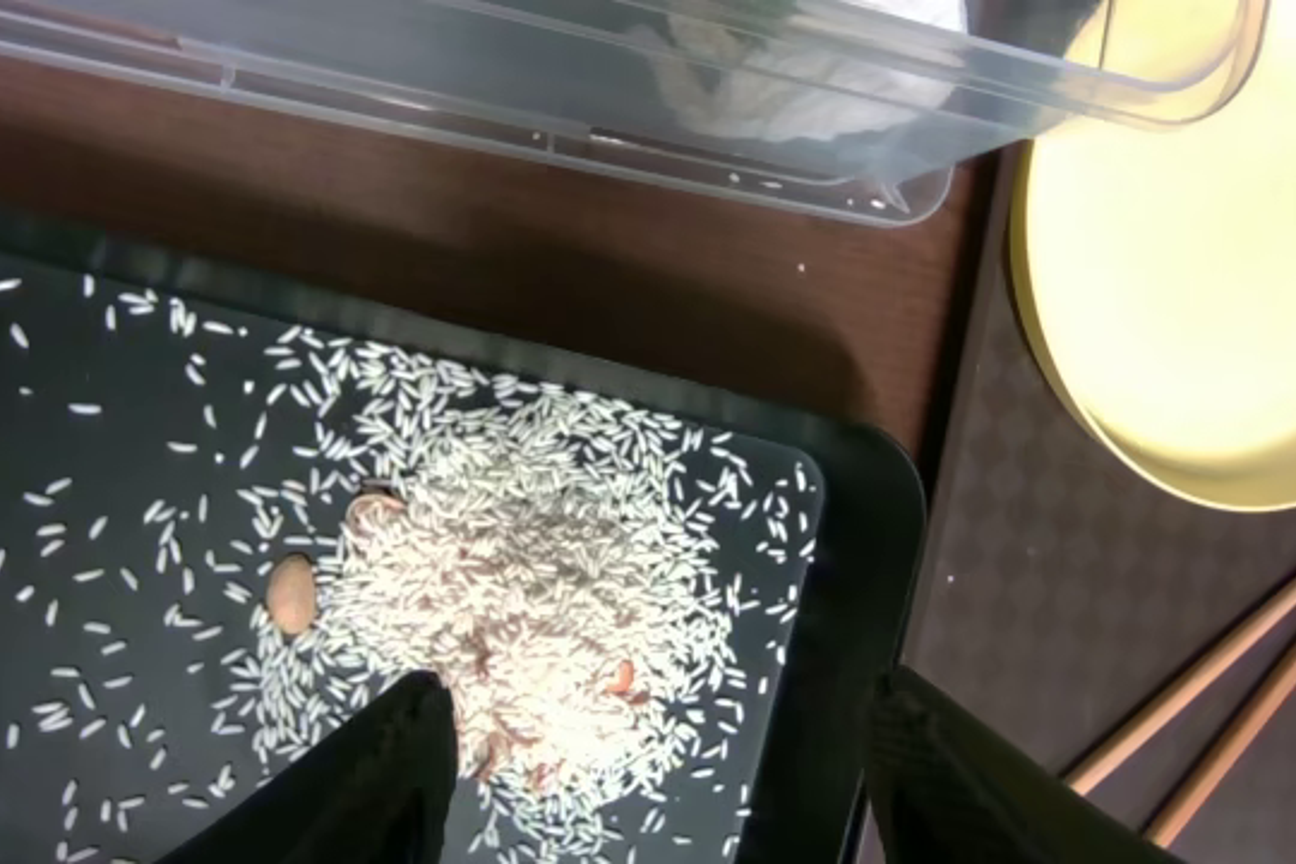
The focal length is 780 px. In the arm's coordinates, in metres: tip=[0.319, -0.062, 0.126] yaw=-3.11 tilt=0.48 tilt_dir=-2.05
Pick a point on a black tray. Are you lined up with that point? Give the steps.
Black tray: at (848, 625)
Where the gripper would land: (535, 533)
Error right in the picture ≈ 0.093 m
Error up in the picture ≈ -0.029 m
Picture right, in the arm's axes = (cos(yaw), sin(yaw)) = (cos(-3.11), sin(-3.11)) = (-1.000, -0.032)
Picture up, in the arm's axes = (-sin(yaw), cos(yaw)) = (0.032, -1.000)
Move = error right * picture right + error up * picture up = 0.093 * (-1.000, -0.032) + (-0.029) * (0.032, -1.000) = (-0.094, 0.026) m
Target = tip + move = (0.319, -0.062) + (-0.094, 0.026) = (0.225, -0.036) m
Distance to move = sqrt((-0.094)^2 + 0.026^2) = 0.098 m
Lined up (within 0.02 m)? 0.098 >= 0.02, so no
